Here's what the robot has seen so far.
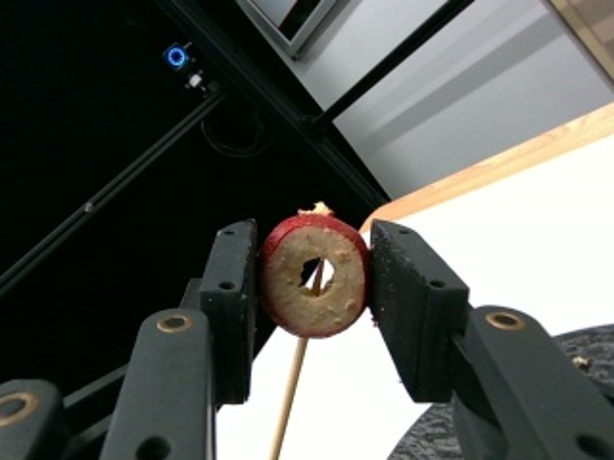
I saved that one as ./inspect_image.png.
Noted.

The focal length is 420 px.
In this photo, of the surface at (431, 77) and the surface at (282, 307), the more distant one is the surface at (431, 77).
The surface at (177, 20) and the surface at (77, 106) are 0.42 metres apart.
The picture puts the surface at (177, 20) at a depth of 1.29 metres.
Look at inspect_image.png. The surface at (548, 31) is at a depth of 1.25 metres.
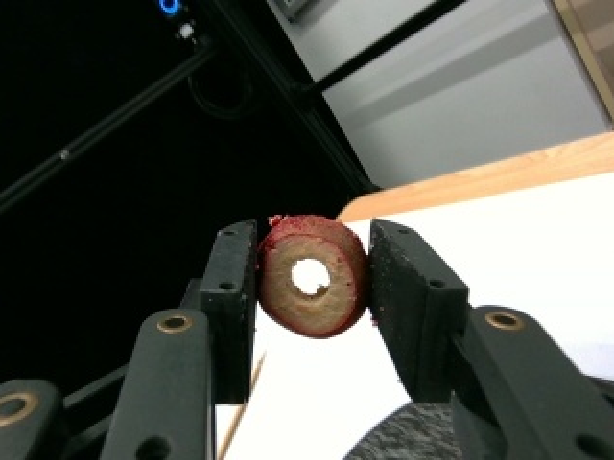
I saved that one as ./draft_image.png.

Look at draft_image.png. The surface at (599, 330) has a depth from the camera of 0.24 metres.
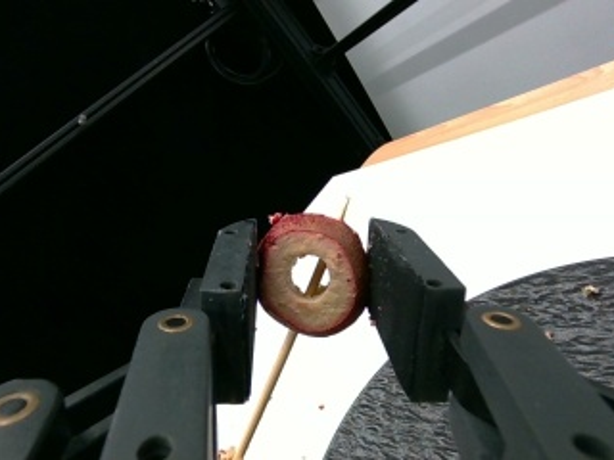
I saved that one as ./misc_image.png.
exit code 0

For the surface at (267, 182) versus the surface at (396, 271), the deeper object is the surface at (267, 182).
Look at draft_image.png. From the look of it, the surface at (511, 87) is 1.38 metres from the camera.
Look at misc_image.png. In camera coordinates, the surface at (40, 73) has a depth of 1.03 metres.
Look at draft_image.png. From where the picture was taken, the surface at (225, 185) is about 1.42 metres away.
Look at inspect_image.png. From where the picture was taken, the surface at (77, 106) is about 1.17 metres away.
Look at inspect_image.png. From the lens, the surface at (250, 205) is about 1.45 metres away.
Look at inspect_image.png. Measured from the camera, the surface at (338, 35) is 1.53 metres away.
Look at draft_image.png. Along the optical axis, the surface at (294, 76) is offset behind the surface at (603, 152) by 1.06 metres.
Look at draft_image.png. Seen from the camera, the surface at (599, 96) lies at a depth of 1.31 metres.
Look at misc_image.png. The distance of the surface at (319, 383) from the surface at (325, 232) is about 0.21 metres.
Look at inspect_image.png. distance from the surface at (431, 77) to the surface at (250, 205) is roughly 0.78 metres
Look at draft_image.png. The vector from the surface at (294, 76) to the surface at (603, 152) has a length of 1.20 metres.
